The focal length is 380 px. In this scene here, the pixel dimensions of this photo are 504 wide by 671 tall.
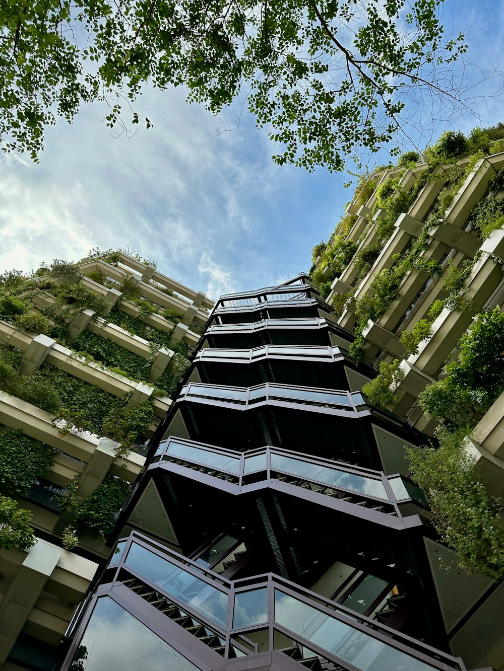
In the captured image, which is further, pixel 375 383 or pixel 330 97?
pixel 375 383

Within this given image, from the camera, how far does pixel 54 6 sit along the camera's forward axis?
7461 mm

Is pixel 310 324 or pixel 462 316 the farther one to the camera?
pixel 310 324

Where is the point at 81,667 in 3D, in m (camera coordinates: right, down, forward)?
(-2.75, 5.37, 6.16)

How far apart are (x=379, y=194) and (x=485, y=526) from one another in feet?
76.0

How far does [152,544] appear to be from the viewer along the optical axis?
30.0 feet

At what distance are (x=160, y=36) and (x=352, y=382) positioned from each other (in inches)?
536

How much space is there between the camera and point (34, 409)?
50.4 feet

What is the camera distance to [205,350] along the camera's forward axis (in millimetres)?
21672

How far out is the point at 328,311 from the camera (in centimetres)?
2619

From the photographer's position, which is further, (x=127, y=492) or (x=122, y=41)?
(x=127, y=492)

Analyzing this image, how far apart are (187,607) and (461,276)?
13.3 meters

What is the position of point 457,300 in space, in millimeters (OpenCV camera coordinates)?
(7252, -1225, 13461)

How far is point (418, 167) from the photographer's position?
22281 mm

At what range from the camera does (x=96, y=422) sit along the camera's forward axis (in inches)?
686

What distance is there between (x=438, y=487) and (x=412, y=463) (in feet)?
3.26

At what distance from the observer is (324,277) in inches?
1238

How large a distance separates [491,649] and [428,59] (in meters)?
12.0

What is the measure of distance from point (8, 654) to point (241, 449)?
30.3ft

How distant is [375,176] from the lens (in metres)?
31.5

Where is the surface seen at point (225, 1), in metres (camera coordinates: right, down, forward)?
(-0.60, -7.48, 8.55)

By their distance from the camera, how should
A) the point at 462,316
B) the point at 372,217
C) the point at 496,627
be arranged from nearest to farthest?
1. the point at 496,627
2. the point at 462,316
3. the point at 372,217

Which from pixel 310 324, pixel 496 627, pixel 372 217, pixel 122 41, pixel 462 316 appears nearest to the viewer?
pixel 496 627
